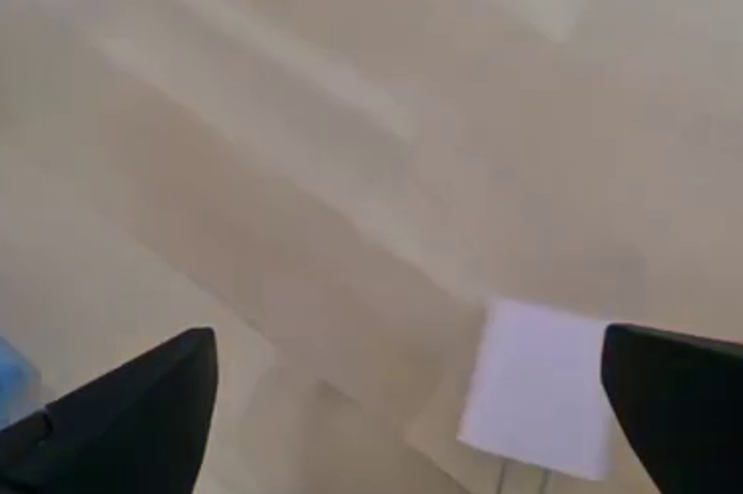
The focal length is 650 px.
From the gripper's perspective, how far above or below its aim is the pink block? down: 1.7 in
